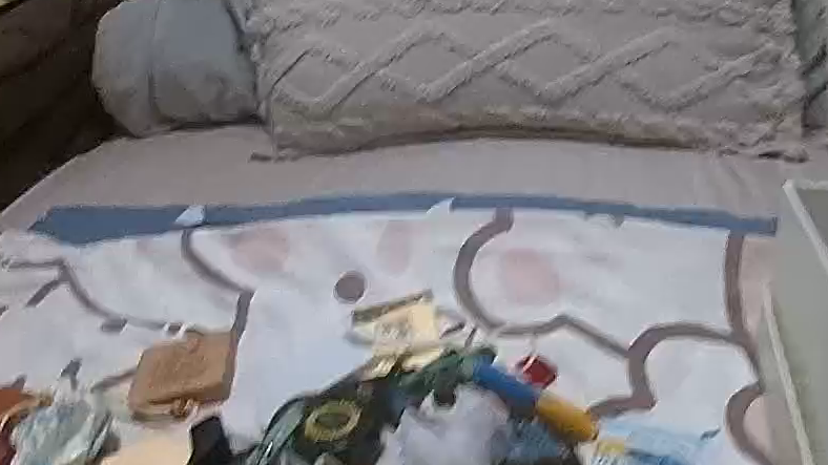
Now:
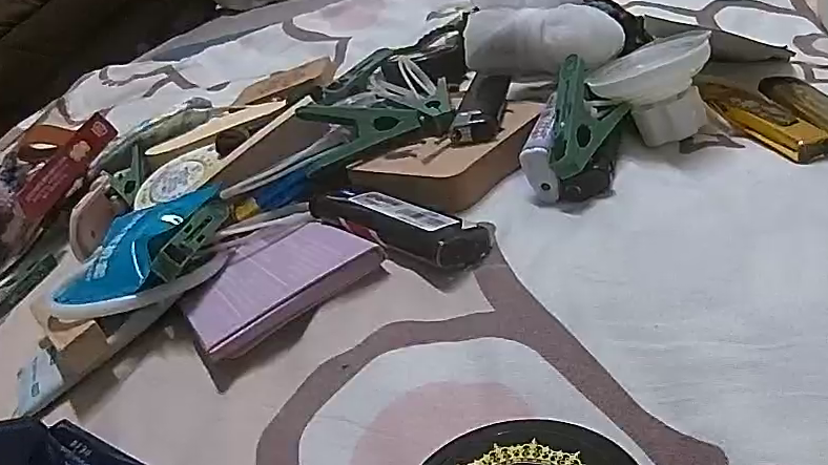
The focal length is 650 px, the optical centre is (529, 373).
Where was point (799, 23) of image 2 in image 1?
[732, 363]
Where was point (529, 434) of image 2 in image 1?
out of view
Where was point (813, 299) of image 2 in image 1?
out of view
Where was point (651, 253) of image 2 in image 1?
out of view
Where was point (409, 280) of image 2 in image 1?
out of view
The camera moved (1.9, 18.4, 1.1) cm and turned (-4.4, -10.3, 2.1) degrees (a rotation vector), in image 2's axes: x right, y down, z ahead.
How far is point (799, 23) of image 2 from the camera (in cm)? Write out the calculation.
Same point in image 1: (732, 363)
Lens distortion: too large to triangulate
Estimated depth ≈ 34.7 cm
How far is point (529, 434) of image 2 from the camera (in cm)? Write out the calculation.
Same point in image 1: out of view, so can't triangulate
Estimated depth ≈ 12.6 cm
